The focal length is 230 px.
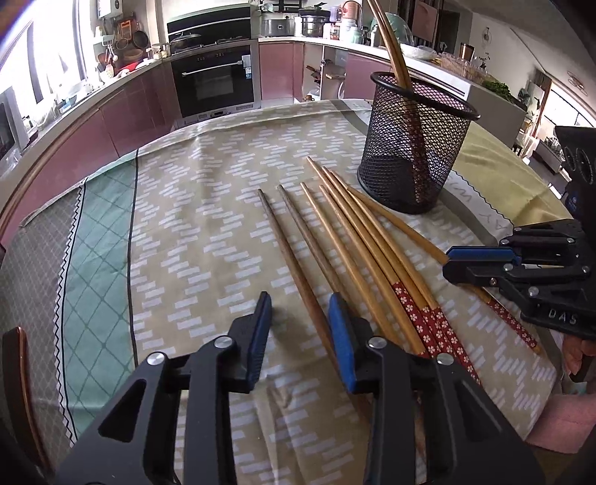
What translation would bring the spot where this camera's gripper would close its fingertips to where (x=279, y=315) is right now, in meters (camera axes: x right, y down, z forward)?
(-0.011, 0.006, -0.007)

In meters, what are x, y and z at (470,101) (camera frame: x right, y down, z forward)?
(0.543, -0.445, 0.468)

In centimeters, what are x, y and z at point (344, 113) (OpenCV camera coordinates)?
(6.3, -17.7, 27.9)

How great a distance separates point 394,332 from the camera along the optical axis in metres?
0.114

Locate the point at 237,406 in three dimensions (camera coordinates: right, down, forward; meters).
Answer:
(-0.031, 0.082, 0.090)

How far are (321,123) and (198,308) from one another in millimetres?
251

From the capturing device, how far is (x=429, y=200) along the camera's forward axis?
0.550ft

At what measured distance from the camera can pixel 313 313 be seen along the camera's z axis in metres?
0.124

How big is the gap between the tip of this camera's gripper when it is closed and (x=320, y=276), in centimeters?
2.1

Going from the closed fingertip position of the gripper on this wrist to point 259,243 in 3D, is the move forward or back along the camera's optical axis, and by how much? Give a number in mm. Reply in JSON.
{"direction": "forward", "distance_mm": 23}

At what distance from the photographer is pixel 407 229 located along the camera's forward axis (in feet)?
0.526

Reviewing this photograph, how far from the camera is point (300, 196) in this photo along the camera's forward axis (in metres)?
0.182

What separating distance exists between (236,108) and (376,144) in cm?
231.0

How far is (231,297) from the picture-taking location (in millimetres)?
129

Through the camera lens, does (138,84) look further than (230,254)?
Yes

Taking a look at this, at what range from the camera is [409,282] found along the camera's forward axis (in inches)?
5.15

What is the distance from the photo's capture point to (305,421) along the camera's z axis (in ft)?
0.287

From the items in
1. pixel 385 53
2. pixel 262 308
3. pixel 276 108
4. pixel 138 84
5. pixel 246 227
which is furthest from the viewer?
pixel 138 84

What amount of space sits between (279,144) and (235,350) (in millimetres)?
214

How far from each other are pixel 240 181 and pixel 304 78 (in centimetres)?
206.3

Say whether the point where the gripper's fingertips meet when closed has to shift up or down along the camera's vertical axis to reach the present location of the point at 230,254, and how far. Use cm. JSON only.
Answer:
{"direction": "up", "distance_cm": 2.7}

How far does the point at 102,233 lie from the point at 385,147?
0.830ft

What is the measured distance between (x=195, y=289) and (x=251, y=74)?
2302 mm

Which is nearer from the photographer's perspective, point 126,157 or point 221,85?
point 126,157

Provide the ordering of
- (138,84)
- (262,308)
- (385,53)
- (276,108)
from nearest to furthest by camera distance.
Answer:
1. (262,308)
2. (276,108)
3. (385,53)
4. (138,84)

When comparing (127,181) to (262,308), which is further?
(127,181)

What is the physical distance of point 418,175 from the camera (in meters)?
0.149
